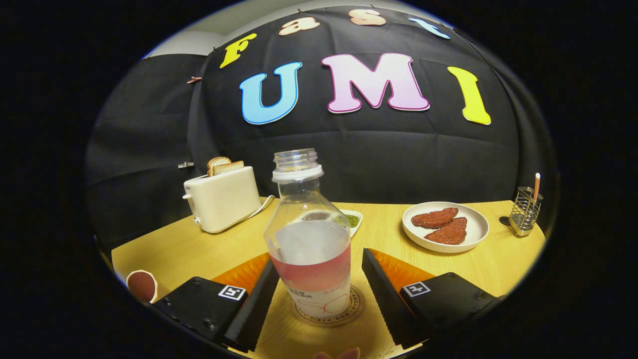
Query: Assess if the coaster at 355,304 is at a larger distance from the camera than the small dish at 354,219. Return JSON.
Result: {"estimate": false}
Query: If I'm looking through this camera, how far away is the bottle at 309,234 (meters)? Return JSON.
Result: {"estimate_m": 0.089}
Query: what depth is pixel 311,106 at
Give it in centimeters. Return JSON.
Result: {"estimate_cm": 50.8}
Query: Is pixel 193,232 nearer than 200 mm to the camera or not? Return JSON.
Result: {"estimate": false}
